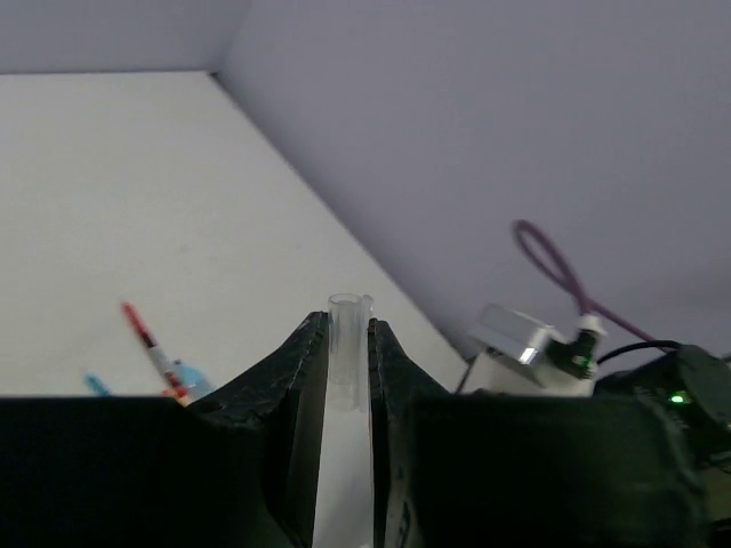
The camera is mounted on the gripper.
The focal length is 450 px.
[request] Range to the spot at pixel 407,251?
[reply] 79.1 centimetres
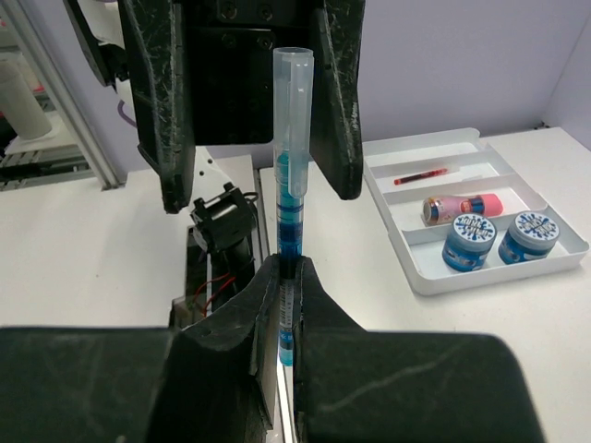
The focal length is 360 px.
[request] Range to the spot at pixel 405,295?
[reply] 54.1 centimetres
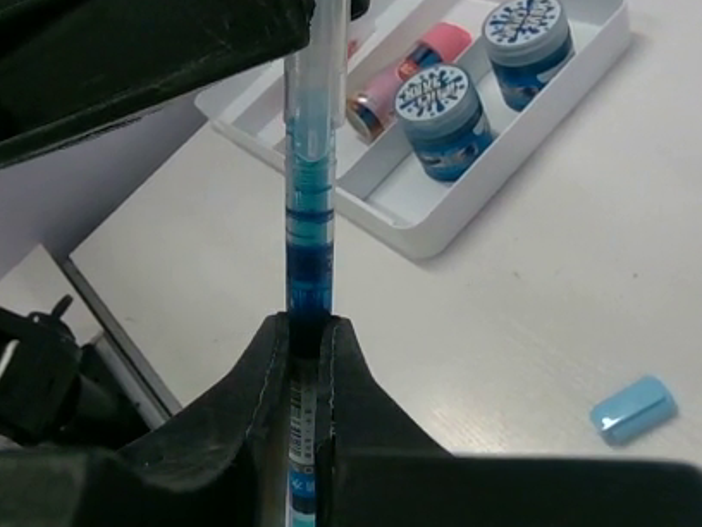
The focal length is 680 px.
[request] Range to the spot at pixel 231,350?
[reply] 56.2 centimetres
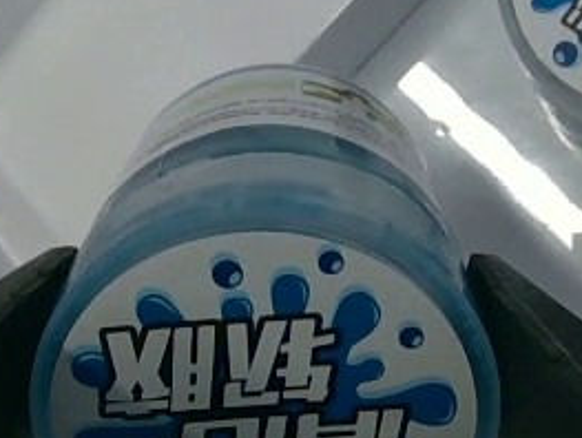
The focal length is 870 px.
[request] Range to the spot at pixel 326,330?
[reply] 11.1 centimetres
